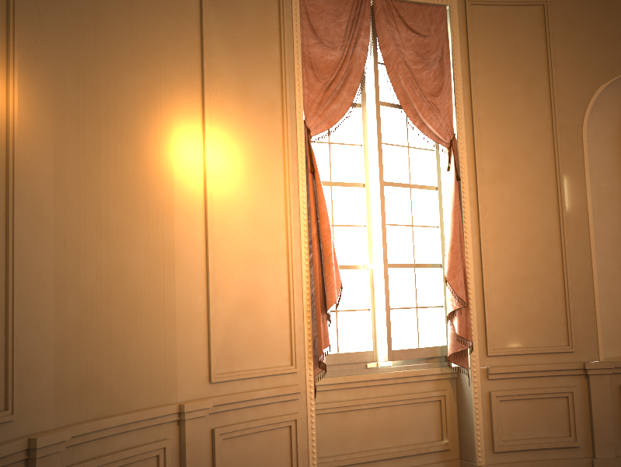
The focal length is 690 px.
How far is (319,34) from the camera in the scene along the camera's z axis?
16.1ft

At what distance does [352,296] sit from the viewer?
5.10m

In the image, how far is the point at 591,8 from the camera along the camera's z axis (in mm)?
5507

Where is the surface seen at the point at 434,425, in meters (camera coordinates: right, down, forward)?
(0.95, 1.47, 5.26)

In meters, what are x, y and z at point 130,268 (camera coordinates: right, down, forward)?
(-0.95, 0.18, 3.68)

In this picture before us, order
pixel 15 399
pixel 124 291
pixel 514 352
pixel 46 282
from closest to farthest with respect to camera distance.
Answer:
pixel 15 399 < pixel 46 282 < pixel 124 291 < pixel 514 352

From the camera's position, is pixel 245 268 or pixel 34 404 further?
pixel 245 268

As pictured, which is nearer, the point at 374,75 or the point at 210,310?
the point at 210,310

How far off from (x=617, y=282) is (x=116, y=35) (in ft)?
14.1

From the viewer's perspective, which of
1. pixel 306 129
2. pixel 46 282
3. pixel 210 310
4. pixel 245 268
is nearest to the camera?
pixel 46 282

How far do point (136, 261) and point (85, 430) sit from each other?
906mm

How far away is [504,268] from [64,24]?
3521 mm

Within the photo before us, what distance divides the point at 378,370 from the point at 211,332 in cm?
154

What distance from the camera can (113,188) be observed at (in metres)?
3.62

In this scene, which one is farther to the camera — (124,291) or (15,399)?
(124,291)

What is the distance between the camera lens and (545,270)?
530 centimetres

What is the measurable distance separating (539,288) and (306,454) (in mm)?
2213

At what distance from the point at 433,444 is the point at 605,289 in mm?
1898

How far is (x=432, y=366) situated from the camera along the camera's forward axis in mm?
5281

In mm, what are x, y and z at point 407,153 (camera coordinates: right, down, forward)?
(760, -623, 5376)

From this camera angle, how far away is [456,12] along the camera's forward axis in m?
5.45

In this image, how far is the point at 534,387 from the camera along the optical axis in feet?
17.0

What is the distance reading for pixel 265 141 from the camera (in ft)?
15.0
